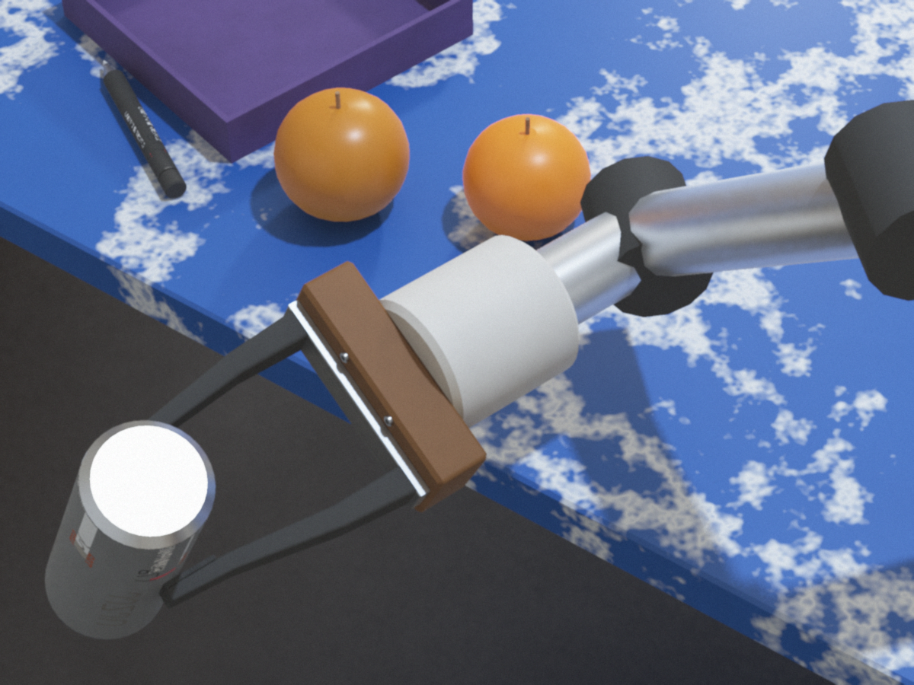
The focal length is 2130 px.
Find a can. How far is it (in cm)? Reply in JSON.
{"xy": [128, 527], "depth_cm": 81.0}
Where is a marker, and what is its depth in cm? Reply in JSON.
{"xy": [144, 132], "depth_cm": 118.4}
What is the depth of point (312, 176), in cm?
110.7
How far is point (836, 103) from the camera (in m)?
1.212
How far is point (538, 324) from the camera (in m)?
0.938
